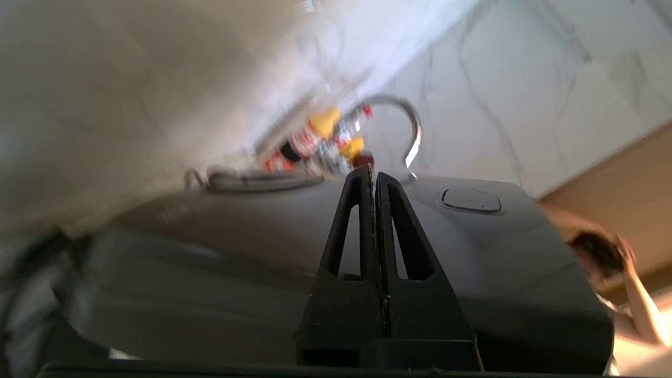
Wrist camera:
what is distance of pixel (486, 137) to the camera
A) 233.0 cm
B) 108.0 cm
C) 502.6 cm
B
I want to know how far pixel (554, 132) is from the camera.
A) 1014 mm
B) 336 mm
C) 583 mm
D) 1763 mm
A
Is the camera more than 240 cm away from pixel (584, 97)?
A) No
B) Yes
A
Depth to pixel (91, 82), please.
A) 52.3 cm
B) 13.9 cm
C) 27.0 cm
C
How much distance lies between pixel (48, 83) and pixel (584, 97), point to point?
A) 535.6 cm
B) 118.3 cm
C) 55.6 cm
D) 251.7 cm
B
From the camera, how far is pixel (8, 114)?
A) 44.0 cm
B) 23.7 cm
B
